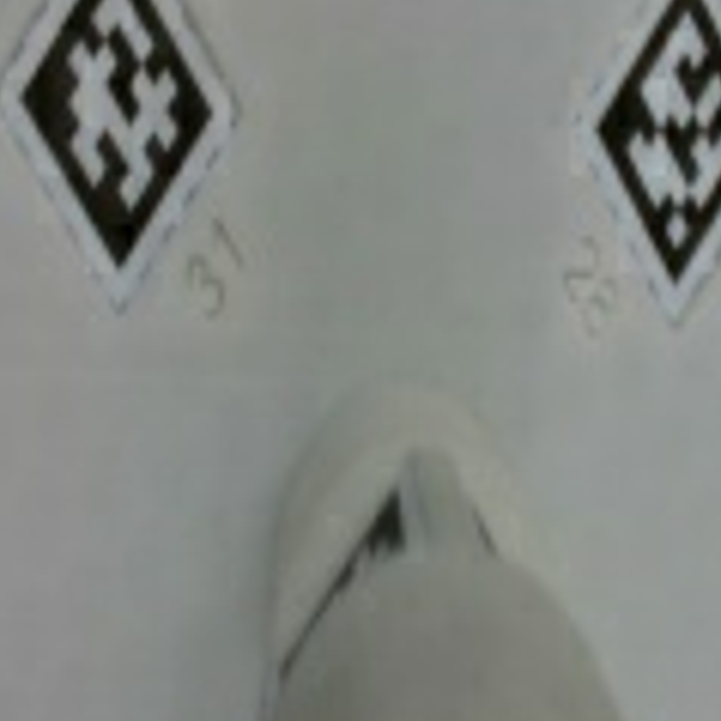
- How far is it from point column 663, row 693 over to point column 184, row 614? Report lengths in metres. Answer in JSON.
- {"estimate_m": 0.077}
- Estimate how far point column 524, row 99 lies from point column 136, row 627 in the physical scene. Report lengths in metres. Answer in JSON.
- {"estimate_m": 0.074}
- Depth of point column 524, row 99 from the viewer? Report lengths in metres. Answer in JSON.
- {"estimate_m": 0.145}
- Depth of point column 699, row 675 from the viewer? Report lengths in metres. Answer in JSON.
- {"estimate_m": 0.154}
